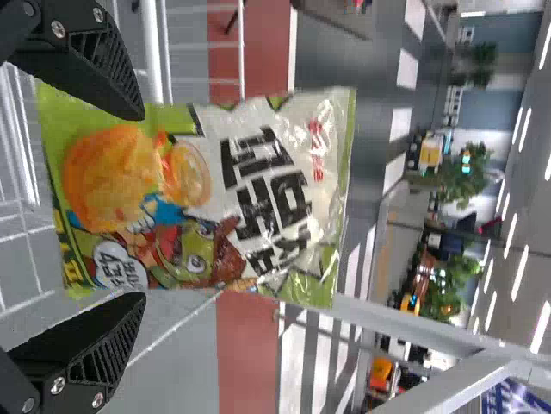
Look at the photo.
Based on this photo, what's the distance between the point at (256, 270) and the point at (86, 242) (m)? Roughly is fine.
Approximately 0.12 meters.
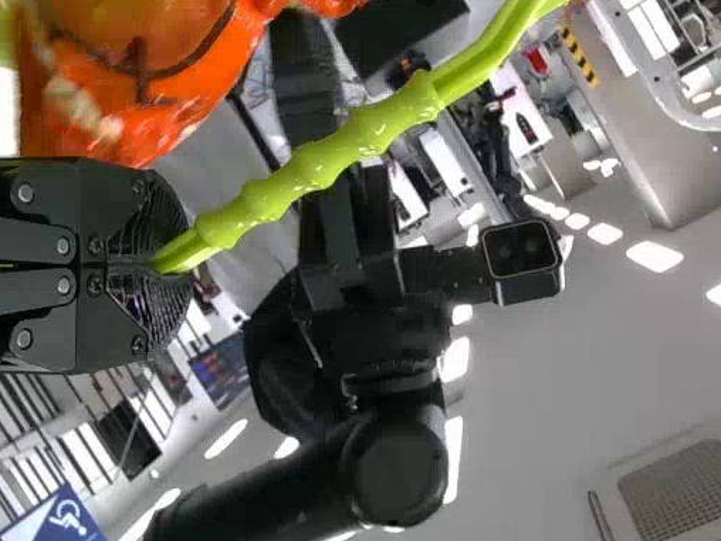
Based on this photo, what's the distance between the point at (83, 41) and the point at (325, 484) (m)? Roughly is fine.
Approximately 0.31 meters.
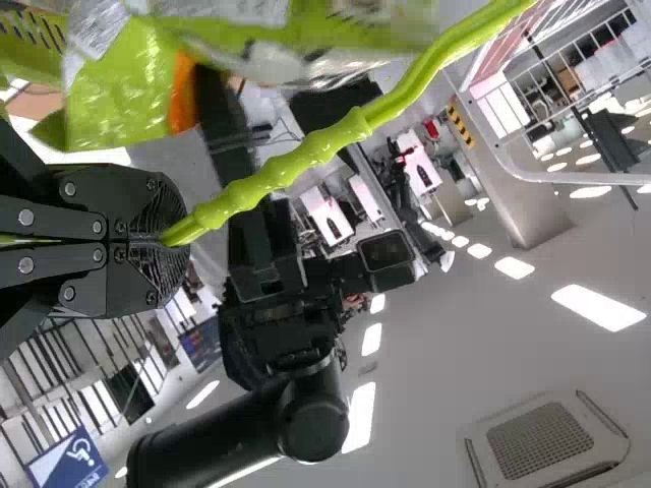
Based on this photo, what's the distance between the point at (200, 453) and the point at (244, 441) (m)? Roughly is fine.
Approximately 0.04 meters.
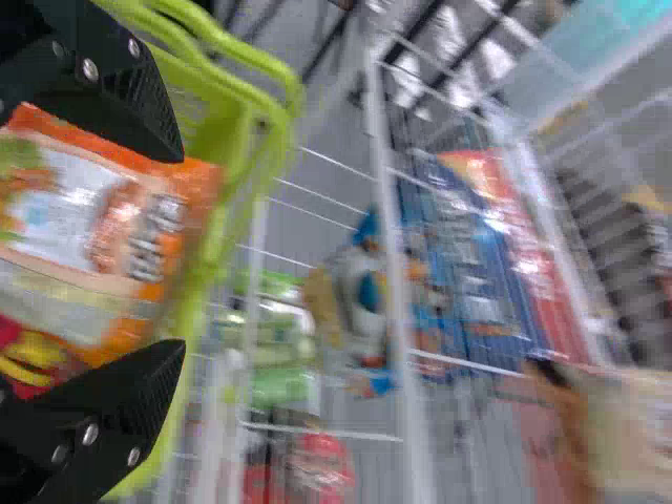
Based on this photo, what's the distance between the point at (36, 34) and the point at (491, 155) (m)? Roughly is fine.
Approximately 0.52 meters.
